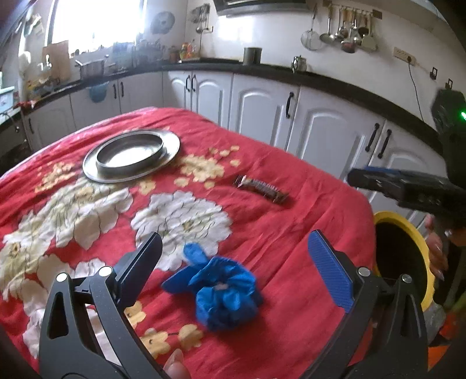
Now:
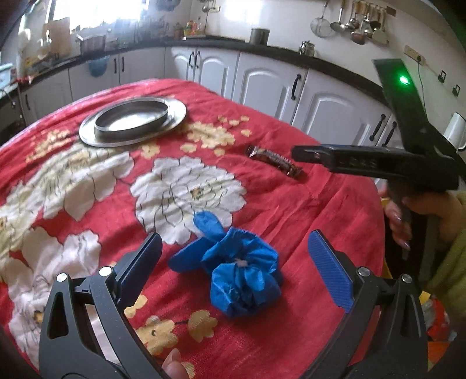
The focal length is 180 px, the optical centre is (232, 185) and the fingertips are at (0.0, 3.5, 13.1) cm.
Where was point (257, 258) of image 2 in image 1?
[236, 282]
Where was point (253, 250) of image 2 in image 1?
[234, 276]
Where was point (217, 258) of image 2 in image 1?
[202, 282]
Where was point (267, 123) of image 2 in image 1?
[257, 150]
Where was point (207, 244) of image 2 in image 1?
[193, 271]
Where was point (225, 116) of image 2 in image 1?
[216, 147]
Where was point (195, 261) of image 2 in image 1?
[184, 284]
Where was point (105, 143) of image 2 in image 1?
[106, 179]
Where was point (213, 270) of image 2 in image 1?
[197, 292]
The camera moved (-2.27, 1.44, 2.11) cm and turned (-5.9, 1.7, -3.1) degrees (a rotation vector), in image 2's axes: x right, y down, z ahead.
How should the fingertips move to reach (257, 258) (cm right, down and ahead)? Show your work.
In image 1: (236, 282)
Lens distortion: significant, but it mostly cancels in the depth
Without the rotation = (236, 282) rotated by (5.9, -1.7, 3.1) degrees = (226, 259)
Parallax in x = 226 - 257 = -31 px
Pixels from centre = 226 - 232 = -6 px
Depth = (focal length * move right - pixels from centre * move ahead) / parallax = (180 * (-2.27) - (-6) * 2.11) / (-31) = (-408.6 - (-12.66)) / (-31) = -395.94 / (-31) = 12.8 cm
Right of the camera: about 1.8 cm
Down from the camera: about 5.5 cm
Offset = (right, down, depth) - fingertips = (1.8, 5.5, 12.8) - (0.0, 3.5, 13.1) = (1.8, 2.0, -0.3) cm
Between the fingers? no
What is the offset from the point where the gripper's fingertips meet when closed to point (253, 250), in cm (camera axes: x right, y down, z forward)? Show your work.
In image 1: (234, 276)
Lens distortion: small
Without the rotation = (234, 276) rotated by (5.9, -1.7, 3.1) degrees = (224, 254)
Parallax in x = 224 - 253 = -29 px
Pixels from centre = 224 - 232 = -8 px
Depth = (focal length * move right - pixels from centre * move ahead) / parallax = (180 * (-2.27) - (-8) * 2.11) / (-29) = (-408.6 - (-16.88)) / (-29) = -391.72 / (-29) = 13.5 cm
Right of the camera: about 1.6 cm
Down from the camera: about 5.2 cm
Offset = (right, down, depth) - fingertips = (1.6, 5.2, 13.5) - (0.0, 3.5, 13.1) = (1.6, 1.7, 0.4) cm
Between the fingers? maybe
